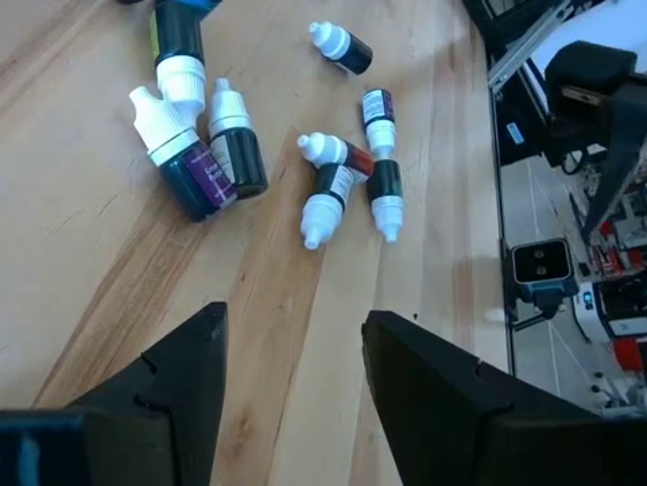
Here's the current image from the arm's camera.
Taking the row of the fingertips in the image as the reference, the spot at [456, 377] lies below it.
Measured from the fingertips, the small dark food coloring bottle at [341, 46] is 14.0 centimeters away.
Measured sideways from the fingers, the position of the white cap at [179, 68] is 3.3 centimeters to the left.
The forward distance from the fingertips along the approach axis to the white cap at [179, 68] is 3.9 centimeters.
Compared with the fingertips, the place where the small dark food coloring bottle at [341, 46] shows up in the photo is higher.
